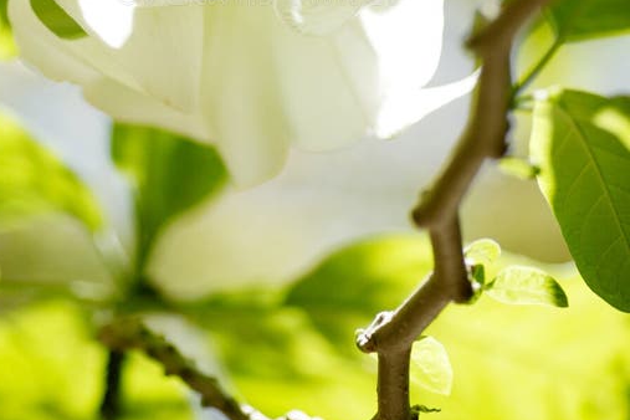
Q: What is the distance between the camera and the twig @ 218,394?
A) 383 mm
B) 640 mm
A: B
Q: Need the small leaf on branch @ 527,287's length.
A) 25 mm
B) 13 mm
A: A
